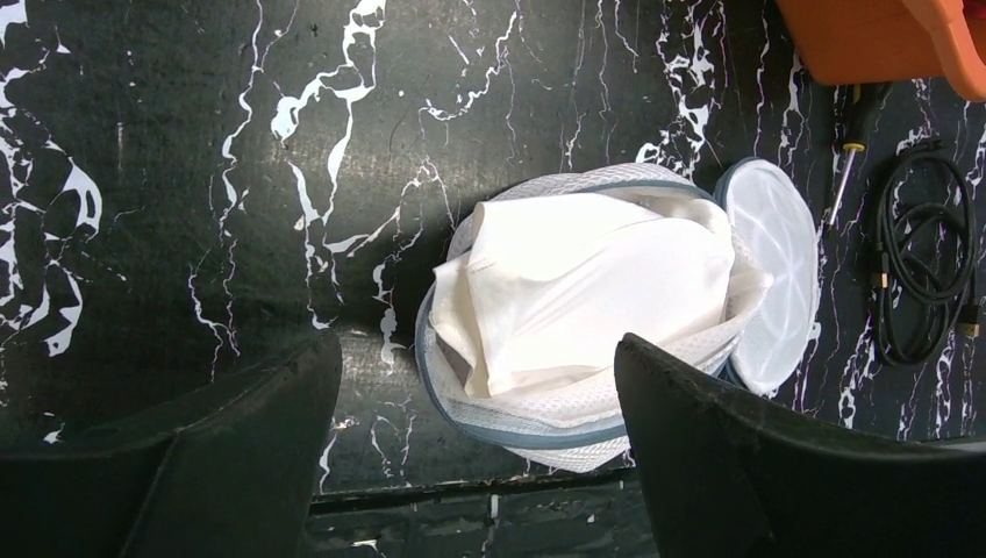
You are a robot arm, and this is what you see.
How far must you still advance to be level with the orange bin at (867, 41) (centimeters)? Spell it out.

Twenty-four centimetres

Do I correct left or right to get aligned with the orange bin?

Right

